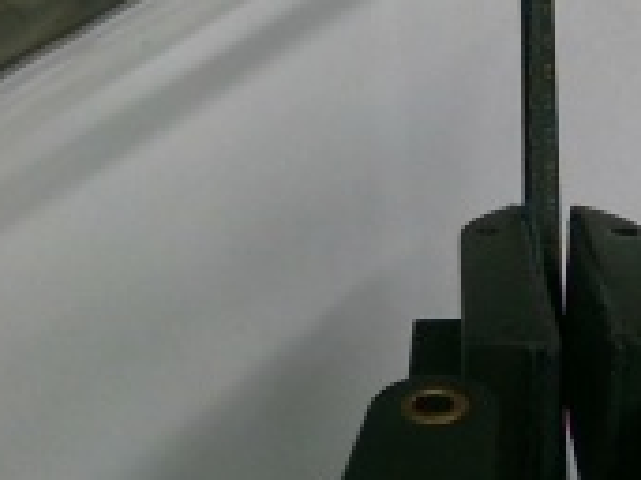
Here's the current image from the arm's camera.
Along the camera's viewing axis, the thin black chopstick at 541,58 is 103mm out.
The spot at pixel 429,208 sits 162mm from the camera.
Straight-line distance, the spot at pixel 91,103 to the thin black chopstick at 541,58: 106mm.
